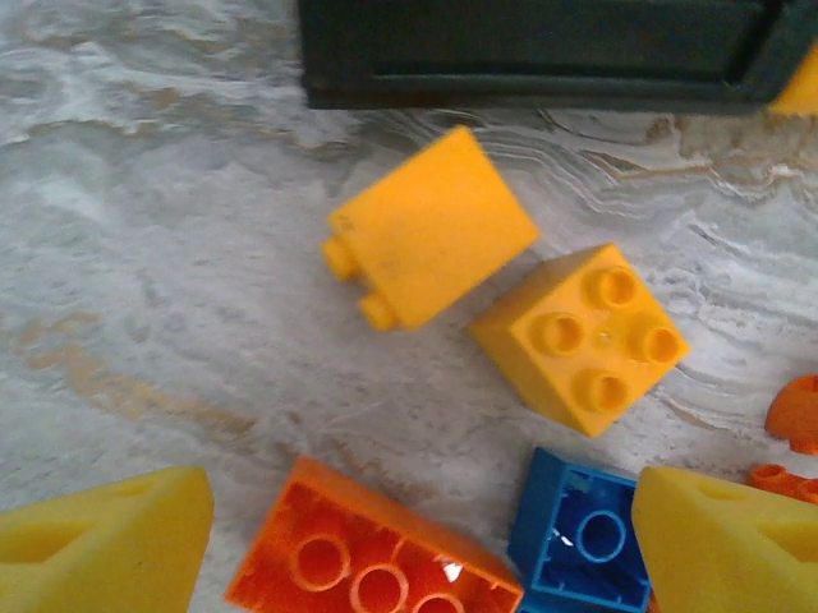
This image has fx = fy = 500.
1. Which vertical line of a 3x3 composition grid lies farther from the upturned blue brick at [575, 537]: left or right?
left
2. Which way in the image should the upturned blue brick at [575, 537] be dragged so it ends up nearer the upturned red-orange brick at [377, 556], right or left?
left
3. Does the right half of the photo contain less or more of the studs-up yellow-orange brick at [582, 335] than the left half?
more
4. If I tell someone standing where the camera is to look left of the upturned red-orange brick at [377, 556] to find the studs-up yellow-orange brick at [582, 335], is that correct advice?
no
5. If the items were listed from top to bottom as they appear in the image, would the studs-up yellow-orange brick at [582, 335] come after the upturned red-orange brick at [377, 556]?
no
